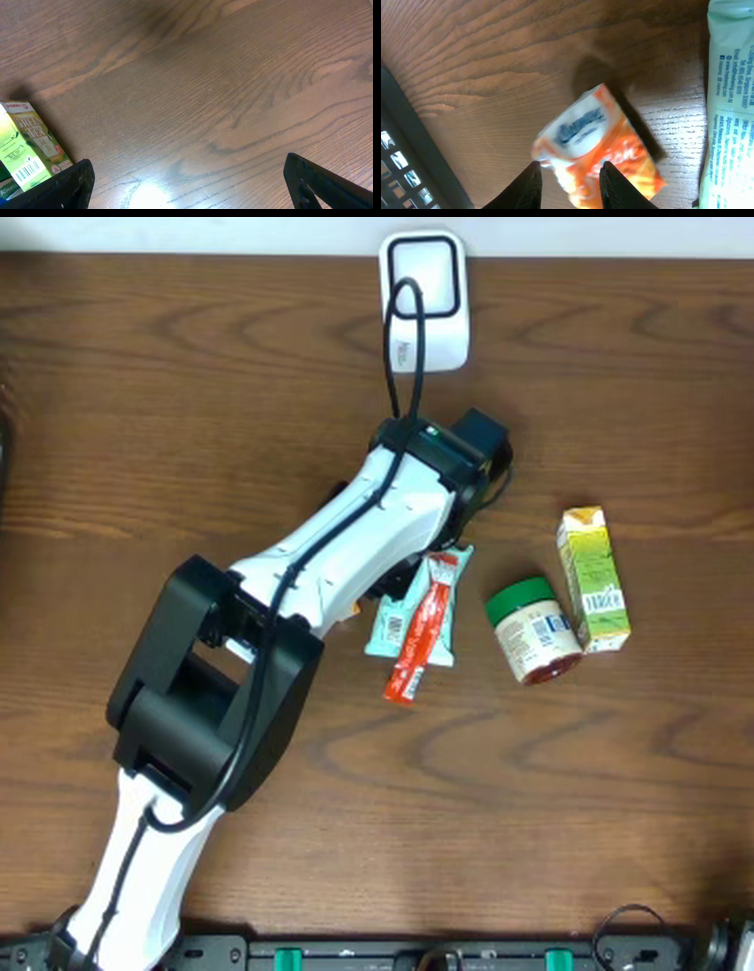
Hand cam up/down from the tool axis for the pale green printed wrapper at (730, 104): Up
the pale green printed wrapper at (730, 104) lateral side vs the fingertips: Right
estimated depth of the blurred orange-and-white soft packet at (597, 146): 11 cm
planar TCP move to the blurred orange-and-white soft packet at (597, 146): Right by 2 cm / up by 0 cm
